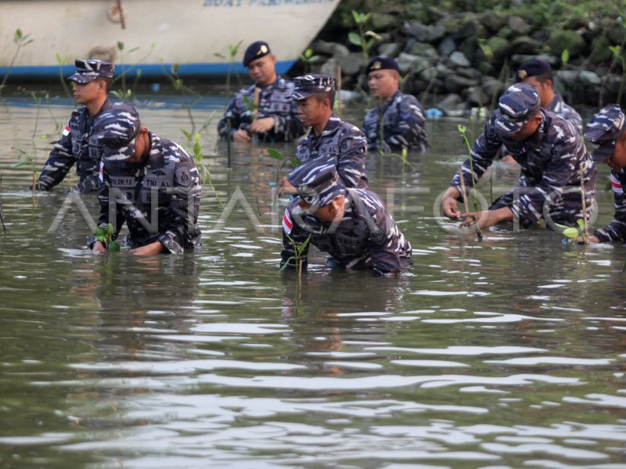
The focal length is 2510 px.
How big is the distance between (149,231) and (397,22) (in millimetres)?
24170

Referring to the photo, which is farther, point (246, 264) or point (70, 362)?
point (246, 264)

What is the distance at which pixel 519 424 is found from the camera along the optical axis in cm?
968

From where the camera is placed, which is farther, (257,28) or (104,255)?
(257,28)

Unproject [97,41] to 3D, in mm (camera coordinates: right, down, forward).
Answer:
(-3285, -2935, 38236)

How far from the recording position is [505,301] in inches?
566

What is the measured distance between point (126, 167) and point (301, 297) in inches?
91.2

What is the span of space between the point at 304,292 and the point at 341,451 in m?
5.52

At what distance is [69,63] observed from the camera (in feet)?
129

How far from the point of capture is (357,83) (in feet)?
126

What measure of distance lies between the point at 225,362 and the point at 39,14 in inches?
1054

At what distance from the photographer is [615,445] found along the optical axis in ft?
30.3

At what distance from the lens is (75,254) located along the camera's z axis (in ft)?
55.0

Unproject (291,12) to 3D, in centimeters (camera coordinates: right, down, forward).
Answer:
(-35, -355, 4013)

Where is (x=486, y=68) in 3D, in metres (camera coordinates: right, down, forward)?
(2.58, -2.46, 37.25)

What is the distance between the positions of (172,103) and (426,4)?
6.08 metres

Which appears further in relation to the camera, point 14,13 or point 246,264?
point 14,13

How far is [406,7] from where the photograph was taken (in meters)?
41.0

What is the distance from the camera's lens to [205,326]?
12.7 metres

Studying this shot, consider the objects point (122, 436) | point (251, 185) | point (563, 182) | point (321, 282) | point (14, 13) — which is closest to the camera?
point (122, 436)

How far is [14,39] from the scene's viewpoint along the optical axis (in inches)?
1487

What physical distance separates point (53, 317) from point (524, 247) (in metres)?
6.16

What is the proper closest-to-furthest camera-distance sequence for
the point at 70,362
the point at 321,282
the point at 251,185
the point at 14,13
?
the point at 70,362, the point at 321,282, the point at 251,185, the point at 14,13
